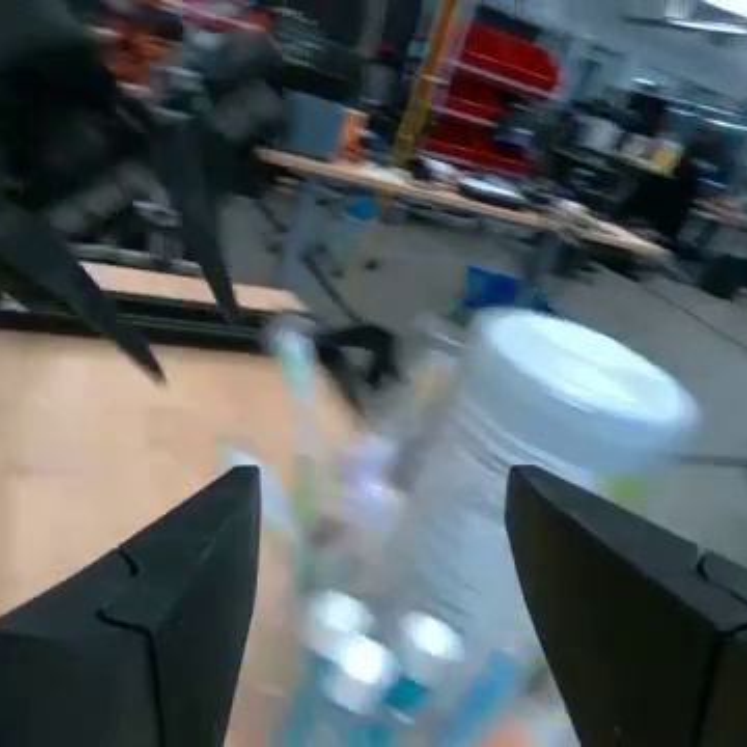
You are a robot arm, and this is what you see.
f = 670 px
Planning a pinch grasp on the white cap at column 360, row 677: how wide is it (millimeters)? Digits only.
25

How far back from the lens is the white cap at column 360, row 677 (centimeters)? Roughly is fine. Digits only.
27

